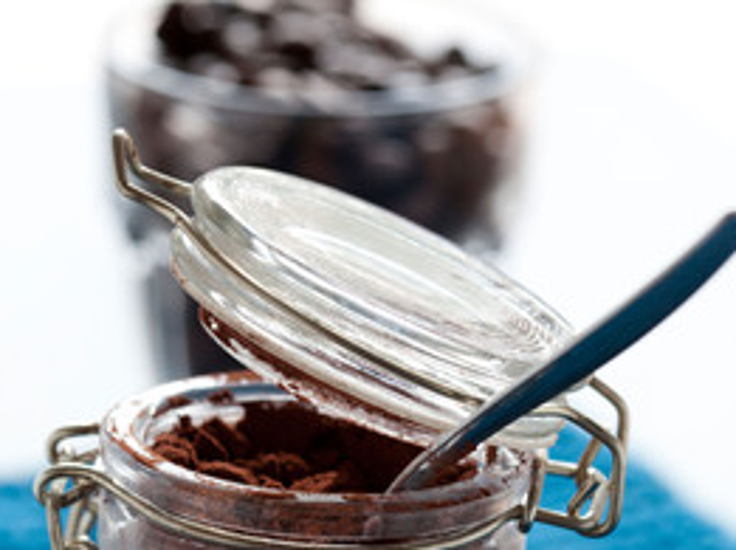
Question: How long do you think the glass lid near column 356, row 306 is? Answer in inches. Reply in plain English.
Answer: Lengthwise, the glass lid near column 356, row 306 comes in at around 2.7 inches.

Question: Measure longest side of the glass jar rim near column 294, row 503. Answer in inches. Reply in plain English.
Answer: The longest side of the glass jar rim near column 294, row 503 is approximately 2.7 inches.

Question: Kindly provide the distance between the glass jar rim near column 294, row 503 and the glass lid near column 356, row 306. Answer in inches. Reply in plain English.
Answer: The segment joining the glass jar rim near column 294, row 503 and the glass lid near column 356, row 306 has a length of 1.3 inches.

